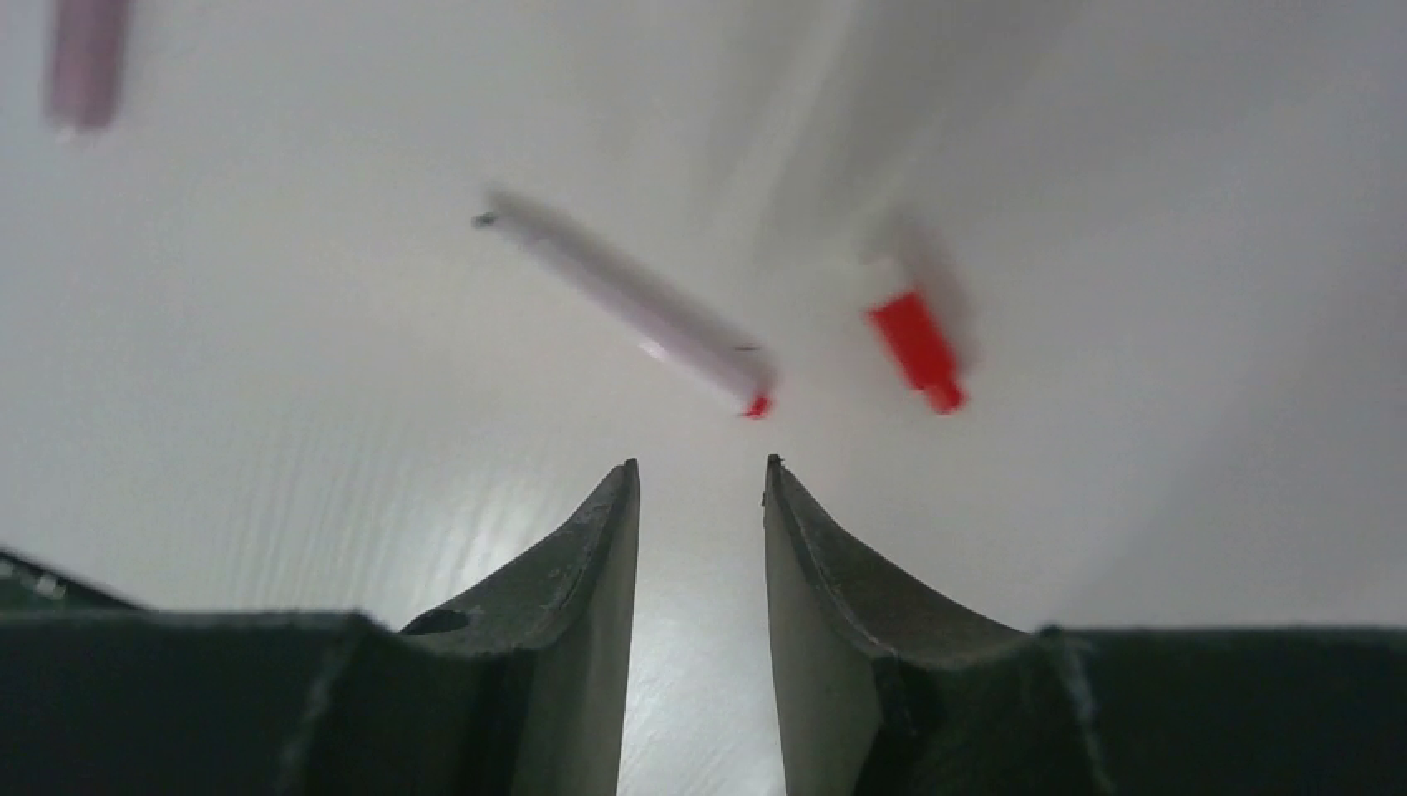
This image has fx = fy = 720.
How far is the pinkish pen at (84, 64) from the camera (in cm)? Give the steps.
Actual span ≈ 1.7 cm
Endpoints: (52, 62), (120, 67)
Span in the image = √((120 − 52)² + (67 − 62)²) = 68 px
Depth = focal length × actual span ÷ span in the image = 720 × 1.7 ÷ 68 = 18.0 cm
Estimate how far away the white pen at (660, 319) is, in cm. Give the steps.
Actual span ≈ 8.5 cm
Endpoints: (489, 206), (770, 392)
Span in the image = √((770 − 489)² + (392 − 206)²) = 337 px
Depth = focal length × actual span ÷ span in the image = 720 × 8.5 ÷ 337 = 18.2 cm
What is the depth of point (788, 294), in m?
0.179
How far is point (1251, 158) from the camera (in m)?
0.156
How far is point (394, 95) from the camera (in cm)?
16.8
